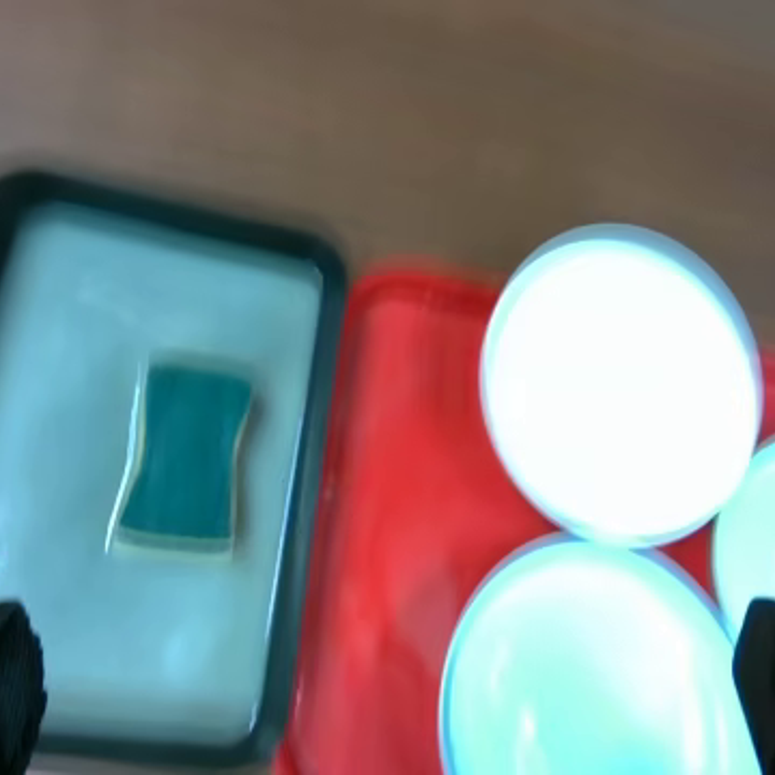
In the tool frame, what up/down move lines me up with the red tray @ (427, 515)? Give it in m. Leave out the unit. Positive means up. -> -0.163
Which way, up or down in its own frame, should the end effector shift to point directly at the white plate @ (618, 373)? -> down
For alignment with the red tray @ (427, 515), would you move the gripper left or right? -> right
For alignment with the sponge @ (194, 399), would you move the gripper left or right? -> left
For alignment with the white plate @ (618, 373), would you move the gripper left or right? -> right
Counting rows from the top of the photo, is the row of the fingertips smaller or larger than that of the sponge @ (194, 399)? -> larger
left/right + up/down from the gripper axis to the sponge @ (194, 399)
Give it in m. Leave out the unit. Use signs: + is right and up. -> (-0.096, -0.084)
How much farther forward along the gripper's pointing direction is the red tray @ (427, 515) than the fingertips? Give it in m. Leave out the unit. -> 0.250
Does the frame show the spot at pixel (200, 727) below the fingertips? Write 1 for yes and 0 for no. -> 1
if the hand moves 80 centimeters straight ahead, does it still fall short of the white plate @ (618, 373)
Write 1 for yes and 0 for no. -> 0
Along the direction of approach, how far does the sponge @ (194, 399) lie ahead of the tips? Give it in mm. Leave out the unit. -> 238
